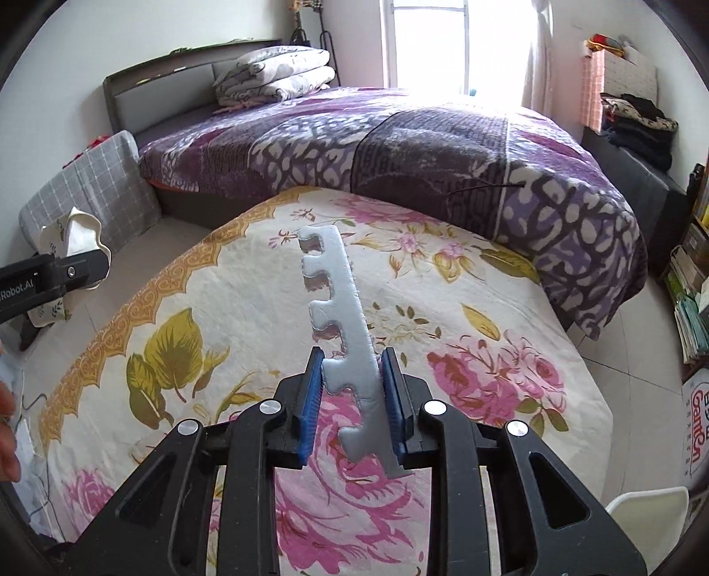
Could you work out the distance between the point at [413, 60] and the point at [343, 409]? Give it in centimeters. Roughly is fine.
272 cm
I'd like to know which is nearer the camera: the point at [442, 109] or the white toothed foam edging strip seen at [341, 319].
The white toothed foam edging strip seen at [341, 319]
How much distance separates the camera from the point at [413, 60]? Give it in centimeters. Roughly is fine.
177 cm
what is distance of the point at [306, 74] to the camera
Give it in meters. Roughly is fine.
1.33 m
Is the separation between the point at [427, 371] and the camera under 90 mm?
No
